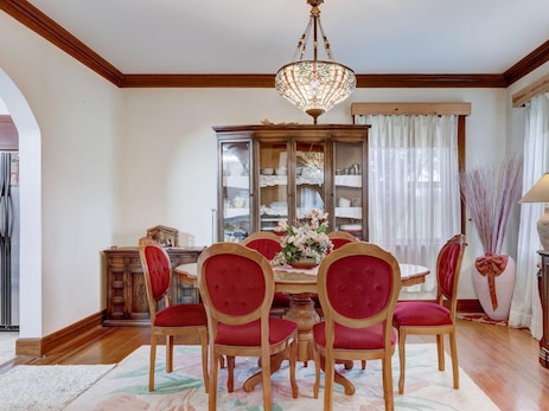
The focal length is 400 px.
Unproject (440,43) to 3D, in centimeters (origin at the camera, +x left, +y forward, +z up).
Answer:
(-154, 362, 150)

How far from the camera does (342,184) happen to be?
14.0ft

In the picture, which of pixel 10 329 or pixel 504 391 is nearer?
pixel 504 391

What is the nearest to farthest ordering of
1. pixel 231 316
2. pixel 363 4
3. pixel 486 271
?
pixel 231 316 → pixel 363 4 → pixel 486 271

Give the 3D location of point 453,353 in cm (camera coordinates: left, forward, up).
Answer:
(-116, 245, -96)

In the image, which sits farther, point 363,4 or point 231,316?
point 363,4

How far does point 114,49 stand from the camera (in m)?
4.03

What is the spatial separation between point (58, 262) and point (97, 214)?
775 mm

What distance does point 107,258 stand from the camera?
173 inches

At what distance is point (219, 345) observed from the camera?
2146 mm

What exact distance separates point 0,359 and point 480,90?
5.35 meters

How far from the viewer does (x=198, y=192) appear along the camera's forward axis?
4.71m

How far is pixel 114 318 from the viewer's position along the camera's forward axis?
4319 millimetres

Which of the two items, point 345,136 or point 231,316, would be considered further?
point 345,136

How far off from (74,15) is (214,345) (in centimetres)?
287

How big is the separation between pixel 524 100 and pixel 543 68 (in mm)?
326

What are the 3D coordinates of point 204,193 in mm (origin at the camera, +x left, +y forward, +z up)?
(788, 4705, 131)

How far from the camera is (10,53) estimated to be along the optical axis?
3.17 m

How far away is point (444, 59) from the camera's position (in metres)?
4.00

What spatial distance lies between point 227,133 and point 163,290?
6.94 feet

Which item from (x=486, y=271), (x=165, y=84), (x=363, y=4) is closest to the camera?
(x=363, y=4)

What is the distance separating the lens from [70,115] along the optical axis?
3.88m

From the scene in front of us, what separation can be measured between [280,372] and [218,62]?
10.2 feet
